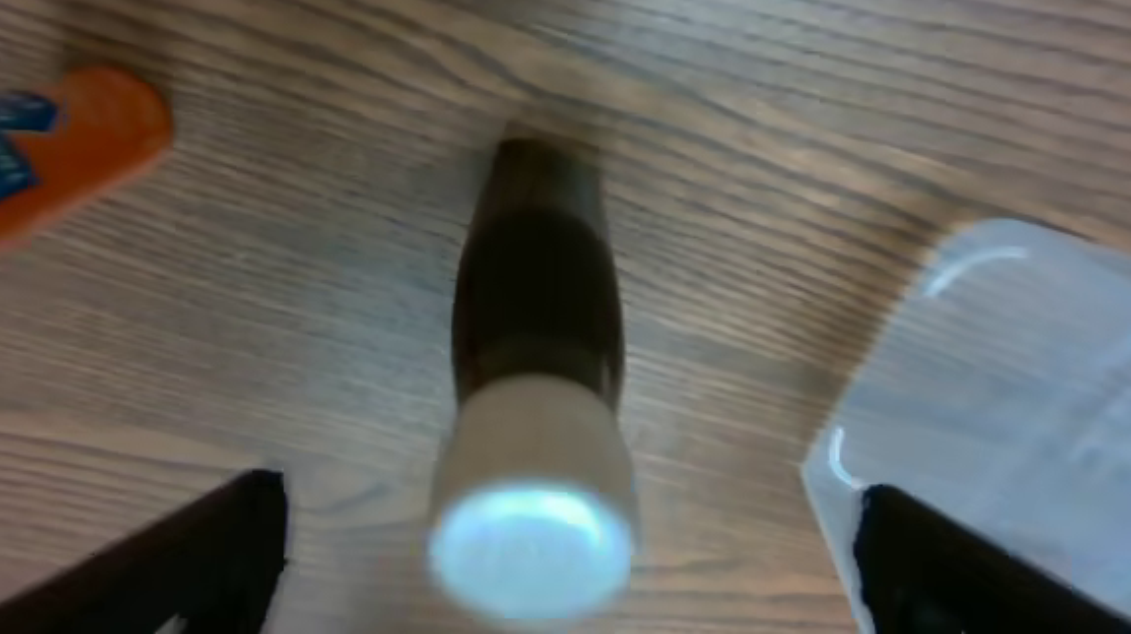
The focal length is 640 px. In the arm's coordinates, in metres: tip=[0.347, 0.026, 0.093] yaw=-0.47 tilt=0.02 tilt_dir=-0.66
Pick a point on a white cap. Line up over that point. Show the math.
White cap: at (534, 534)
Where the gripper would land: (565, 507)
Error right in the picture ≈ -0.004 m
Error up in the picture ≈ 0.008 m, after correcting for the viewing angle (in raw pixels, the point is below the landing spot)
Picture right, in the arm's axes = (cos(yaw), sin(yaw)) = (cos(-0.47), sin(-0.47)) = (0.892, -0.453)
Picture up, in the arm's axes = (-sin(yaw), cos(yaw)) = (0.453, 0.892)
Move = error right × picture right + error up × picture up = -0.004 × (0.892, -0.453) + 0.008 × (0.453, 0.892) = (0.000, 0.009) m
New position = tip + move = (0.347, 0.026) + (0.000, 0.009) = (0.347, 0.035) m
Distance to move = √(0.000² + 0.009²) = 0.009 m
Lined up before moving (within 0.02 m)? 0.009 < 0.02, so yes
